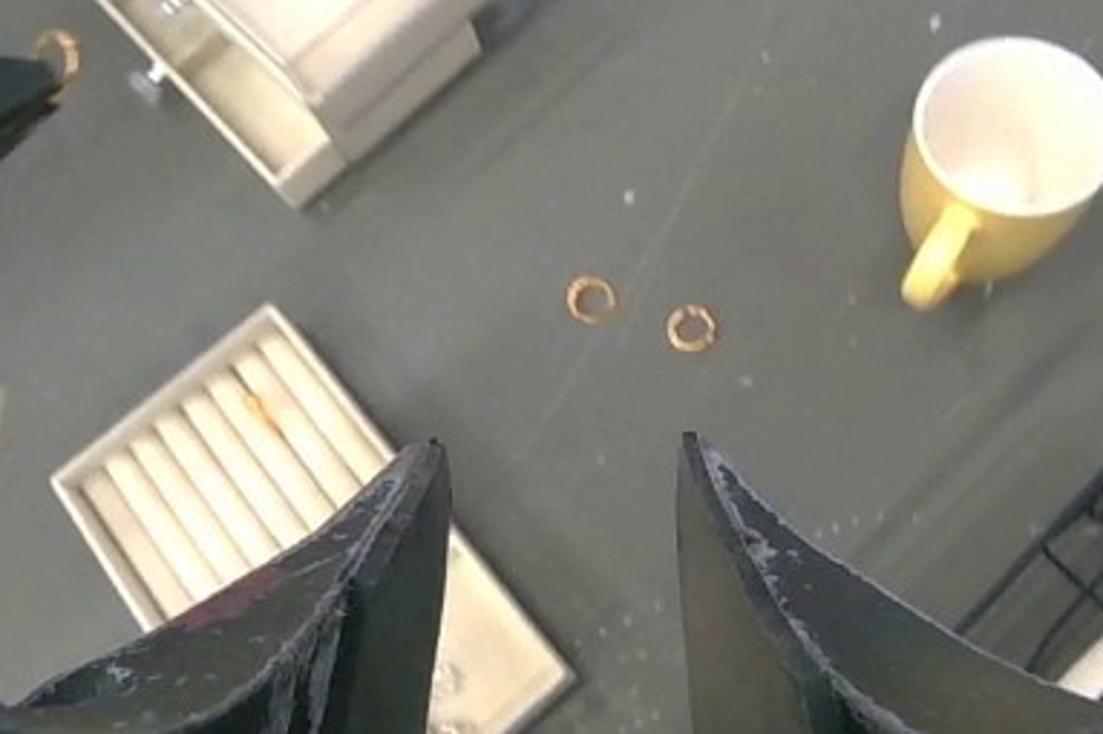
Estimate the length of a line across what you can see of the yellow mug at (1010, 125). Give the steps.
Real size ~ 10.2 cm
Edge pixels: (1010, 38), (1010, 274)
Size in pixels = 274 - 38 = 236 px
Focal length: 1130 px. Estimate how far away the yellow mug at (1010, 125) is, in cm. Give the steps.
Depth = focal length * real size / size in pixels = 1130 * 10.2 / 236 = 48.8 cm
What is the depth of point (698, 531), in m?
0.124
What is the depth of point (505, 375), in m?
0.551
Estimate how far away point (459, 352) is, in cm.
55.8
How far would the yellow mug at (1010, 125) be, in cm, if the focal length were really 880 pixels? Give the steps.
Depth = focal length * real size / size in pixels = 880 * 10.2 / 236 = 38.0 cm
